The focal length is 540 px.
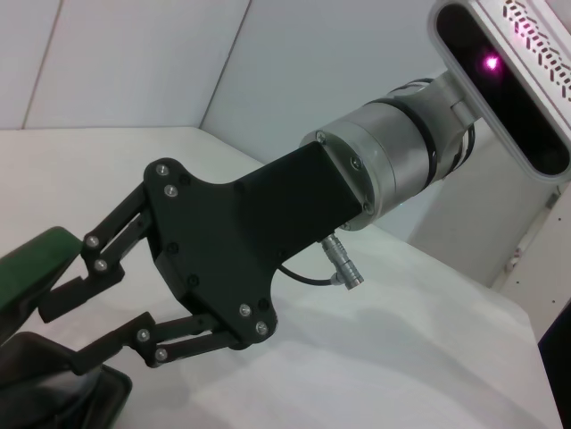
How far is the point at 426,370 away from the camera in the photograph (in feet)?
1.563

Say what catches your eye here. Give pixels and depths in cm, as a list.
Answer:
- green lid (36, 255): 22.3 cm

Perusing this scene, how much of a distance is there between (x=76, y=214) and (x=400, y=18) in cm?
54.7

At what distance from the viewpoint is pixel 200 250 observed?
0.765ft

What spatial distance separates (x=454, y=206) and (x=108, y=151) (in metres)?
1.379

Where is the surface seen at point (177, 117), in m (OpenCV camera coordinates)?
(-0.156, -0.152, 0.829)

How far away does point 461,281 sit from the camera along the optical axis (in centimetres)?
78.1

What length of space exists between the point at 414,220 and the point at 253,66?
0.348 metres

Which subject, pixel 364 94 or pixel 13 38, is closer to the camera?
pixel 13 38

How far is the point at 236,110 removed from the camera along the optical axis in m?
0.885

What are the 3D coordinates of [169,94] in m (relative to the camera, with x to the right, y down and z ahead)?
(-0.156, -0.174, 0.770)

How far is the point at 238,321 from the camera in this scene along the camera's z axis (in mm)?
231

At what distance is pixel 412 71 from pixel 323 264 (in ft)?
1.158

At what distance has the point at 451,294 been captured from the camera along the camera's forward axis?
2.309 ft

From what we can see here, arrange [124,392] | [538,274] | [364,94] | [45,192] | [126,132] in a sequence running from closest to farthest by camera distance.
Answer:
1. [124,392]
2. [45,192]
3. [126,132]
4. [364,94]
5. [538,274]

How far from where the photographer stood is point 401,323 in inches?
21.57

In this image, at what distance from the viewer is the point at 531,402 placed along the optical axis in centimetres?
51.3

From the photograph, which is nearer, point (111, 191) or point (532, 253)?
point (111, 191)
